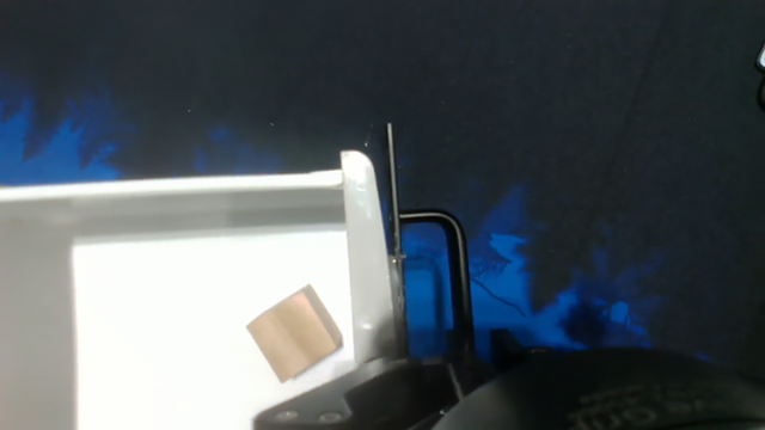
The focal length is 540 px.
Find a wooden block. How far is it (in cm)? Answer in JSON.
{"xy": [295, 332], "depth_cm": 24.0}
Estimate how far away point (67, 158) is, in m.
0.371
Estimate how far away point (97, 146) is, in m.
0.372
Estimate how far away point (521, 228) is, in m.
0.371
